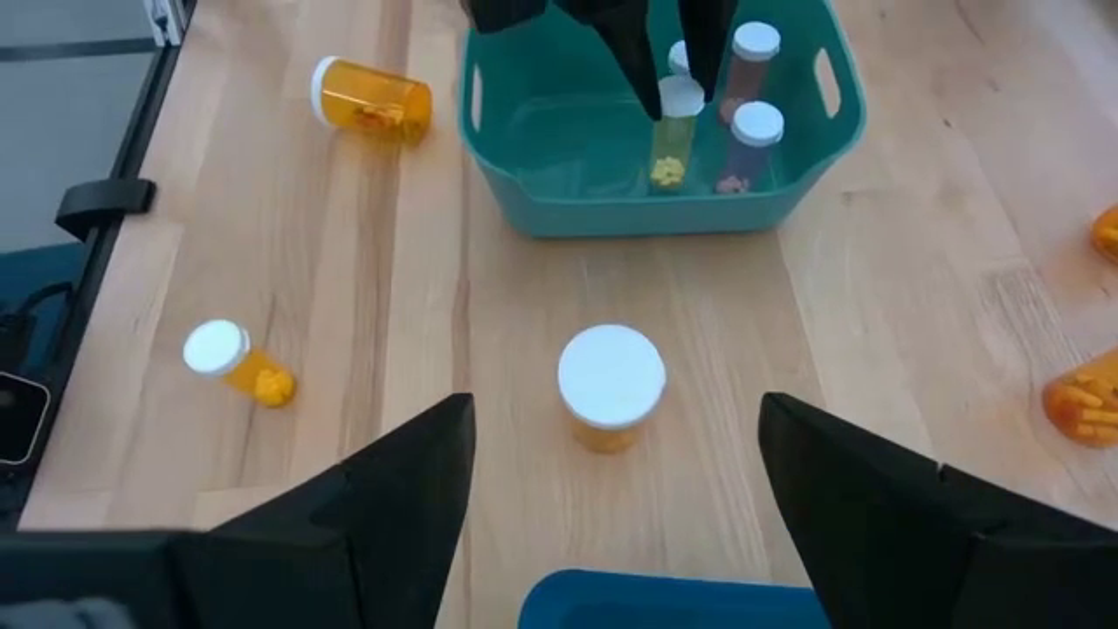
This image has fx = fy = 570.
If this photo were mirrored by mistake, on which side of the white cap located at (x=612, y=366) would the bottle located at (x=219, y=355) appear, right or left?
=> right
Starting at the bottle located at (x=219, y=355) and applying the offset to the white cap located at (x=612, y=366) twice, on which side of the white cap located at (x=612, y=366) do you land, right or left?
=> right
